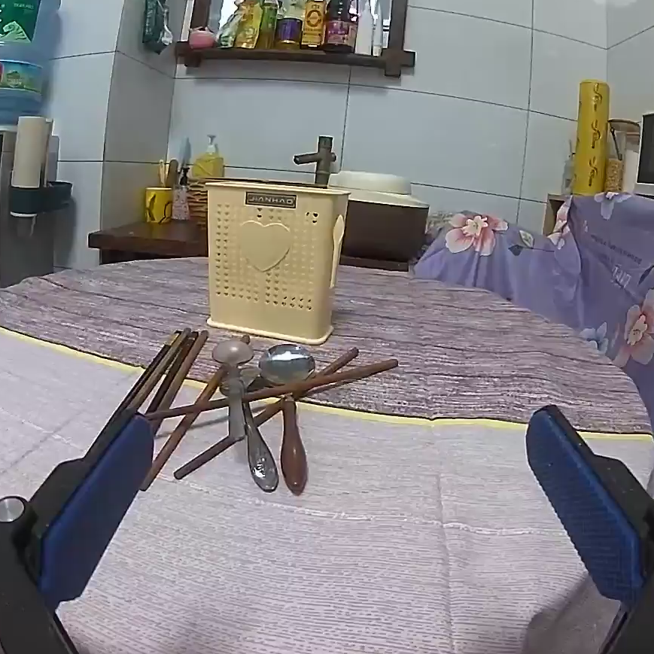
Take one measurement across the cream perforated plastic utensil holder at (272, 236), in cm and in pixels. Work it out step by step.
Actual size: about 13.5 cm
Edges: (209, 253), (336, 268)
Apparent size = sqrt((336 - 209)^2 + (268 - 253)^2) = 128 px
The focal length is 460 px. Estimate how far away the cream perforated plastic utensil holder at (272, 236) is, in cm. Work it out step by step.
Depth = focal length * actual size / apparent size = 460 * 13.5 / 128 = 48.5 cm
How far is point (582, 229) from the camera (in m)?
1.125
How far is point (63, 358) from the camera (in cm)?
36.1
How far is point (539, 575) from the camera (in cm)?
17.4
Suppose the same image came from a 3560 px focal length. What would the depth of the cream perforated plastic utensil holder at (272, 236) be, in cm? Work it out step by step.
Depth = focal length * actual size / apparent size = 3560 * 13.5 / 128 = 375.5 cm
